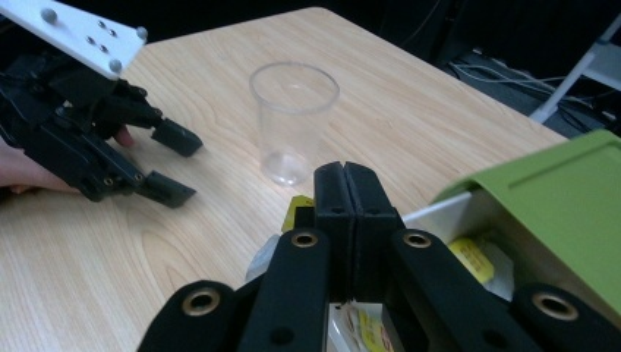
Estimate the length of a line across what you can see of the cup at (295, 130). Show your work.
Physical span ~ 10.8 cm
Edge pixels: (295, 62), (295, 184)
Apparent span = 184 - 62 = 122 px
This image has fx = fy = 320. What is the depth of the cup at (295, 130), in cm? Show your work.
Distance = focal length * physical span / apparent span = 320 * 10.8 / 122 = 28.3 cm
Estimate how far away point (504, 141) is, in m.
0.397
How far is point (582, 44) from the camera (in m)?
1.586
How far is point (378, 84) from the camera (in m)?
0.449
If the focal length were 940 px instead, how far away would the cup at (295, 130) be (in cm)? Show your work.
Distance = focal length * physical span / apparent span = 940 * 10.8 / 122 = 83.2 cm
